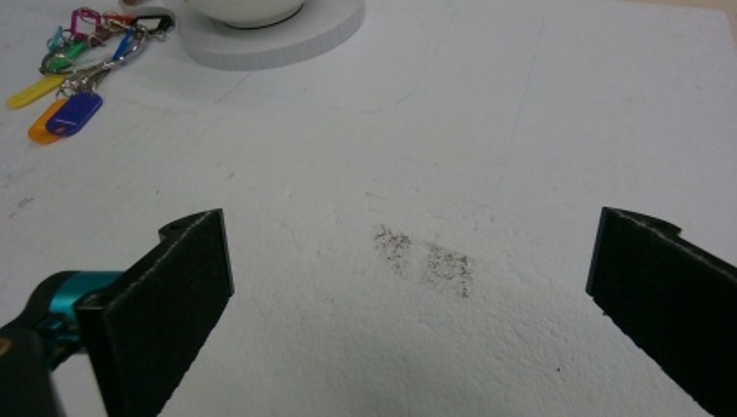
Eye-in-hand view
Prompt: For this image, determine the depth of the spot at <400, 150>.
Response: It's roughly 22.5 centimeters from the lens.

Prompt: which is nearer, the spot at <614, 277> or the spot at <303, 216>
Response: The spot at <614, 277> is nearer.

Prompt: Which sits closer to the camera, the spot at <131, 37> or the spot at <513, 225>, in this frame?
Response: I'd say the spot at <513, 225>.

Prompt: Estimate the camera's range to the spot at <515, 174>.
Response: Somewhere near 20.5 centimeters.

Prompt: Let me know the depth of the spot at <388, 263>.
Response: The depth is 17.8 centimeters.

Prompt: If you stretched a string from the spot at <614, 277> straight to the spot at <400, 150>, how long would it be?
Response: Best guess: 15.2 centimeters.

